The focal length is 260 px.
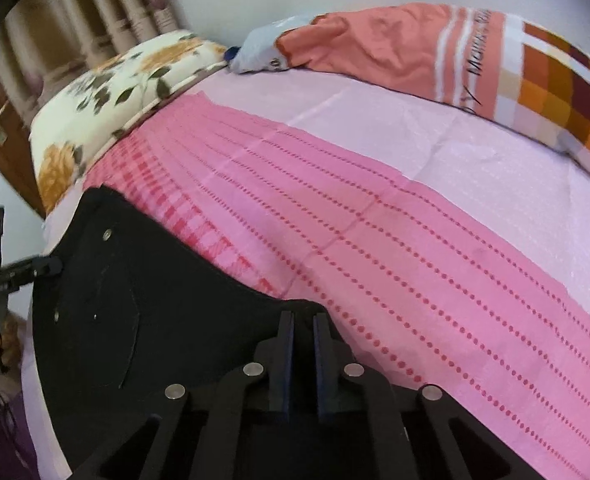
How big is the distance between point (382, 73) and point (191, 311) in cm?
34.0

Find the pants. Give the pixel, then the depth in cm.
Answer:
(162, 296), 14.9 cm

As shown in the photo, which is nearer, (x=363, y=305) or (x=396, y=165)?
(x=363, y=305)

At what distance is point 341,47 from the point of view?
29.7 cm

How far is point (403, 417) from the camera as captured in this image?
5.6 cm

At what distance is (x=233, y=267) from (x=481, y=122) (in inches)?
11.47

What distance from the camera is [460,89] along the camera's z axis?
0.203 meters

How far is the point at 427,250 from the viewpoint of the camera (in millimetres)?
144

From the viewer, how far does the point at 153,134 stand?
0.390 metres

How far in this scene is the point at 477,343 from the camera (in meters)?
0.105

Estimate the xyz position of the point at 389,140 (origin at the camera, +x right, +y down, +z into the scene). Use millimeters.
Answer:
(86, -93, 212)

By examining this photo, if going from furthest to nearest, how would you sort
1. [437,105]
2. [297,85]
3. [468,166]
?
1. [297,85]
2. [437,105]
3. [468,166]

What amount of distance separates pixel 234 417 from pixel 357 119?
0.886 ft

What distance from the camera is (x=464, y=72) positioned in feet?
0.603

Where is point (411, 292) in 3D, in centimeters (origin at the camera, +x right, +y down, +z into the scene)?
(6.6, 2.9, 13.2)

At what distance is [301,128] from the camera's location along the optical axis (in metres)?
0.255

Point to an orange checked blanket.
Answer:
(493, 56)

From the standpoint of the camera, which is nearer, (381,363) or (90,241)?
(381,363)

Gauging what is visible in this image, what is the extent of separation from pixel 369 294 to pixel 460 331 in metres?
0.058
